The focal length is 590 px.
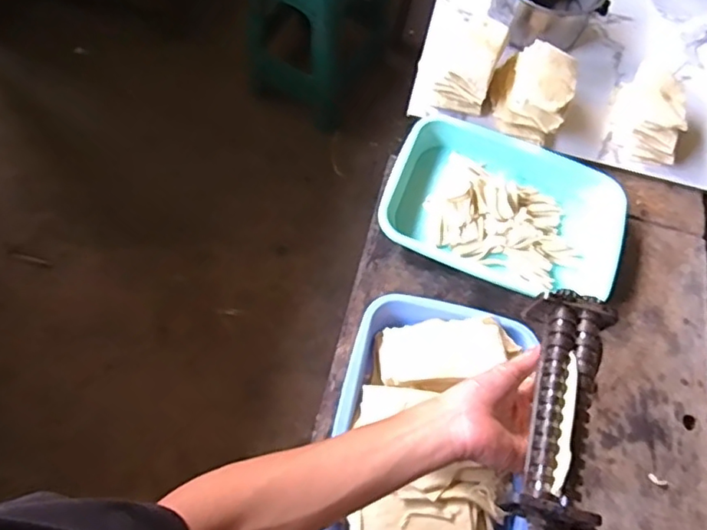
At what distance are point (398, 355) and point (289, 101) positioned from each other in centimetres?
141.5

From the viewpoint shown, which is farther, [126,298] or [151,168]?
[151,168]

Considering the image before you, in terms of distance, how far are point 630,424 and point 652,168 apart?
15.58 inches

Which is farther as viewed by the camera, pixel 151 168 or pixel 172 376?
pixel 151 168

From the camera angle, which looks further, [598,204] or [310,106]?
[310,106]

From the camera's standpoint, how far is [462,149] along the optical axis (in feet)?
2.885

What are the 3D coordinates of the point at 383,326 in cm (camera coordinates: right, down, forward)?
(3.7, 7.5, 72.1)

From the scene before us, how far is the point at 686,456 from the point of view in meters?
0.713

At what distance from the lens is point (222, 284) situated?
1.644 meters

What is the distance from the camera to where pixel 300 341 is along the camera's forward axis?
152.9 cm

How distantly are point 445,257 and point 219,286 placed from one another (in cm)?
98.3

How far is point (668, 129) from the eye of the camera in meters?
0.848

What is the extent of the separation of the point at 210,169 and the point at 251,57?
1.291 feet

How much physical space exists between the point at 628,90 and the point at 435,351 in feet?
1.833

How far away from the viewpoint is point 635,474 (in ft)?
2.302

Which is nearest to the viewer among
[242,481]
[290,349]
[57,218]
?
[242,481]

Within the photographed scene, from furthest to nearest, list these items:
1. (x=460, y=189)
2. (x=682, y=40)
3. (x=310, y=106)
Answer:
(x=310, y=106) → (x=682, y=40) → (x=460, y=189)

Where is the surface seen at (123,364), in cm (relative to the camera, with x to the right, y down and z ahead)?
(-59.5, 25.6, 152.8)

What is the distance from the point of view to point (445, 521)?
0.609 meters

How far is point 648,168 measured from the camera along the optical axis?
2.919ft

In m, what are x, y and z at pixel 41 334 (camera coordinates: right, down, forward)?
(-0.805, 0.179, 1.529)

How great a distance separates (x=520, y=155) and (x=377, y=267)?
295mm

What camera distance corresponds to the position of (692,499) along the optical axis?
0.691m
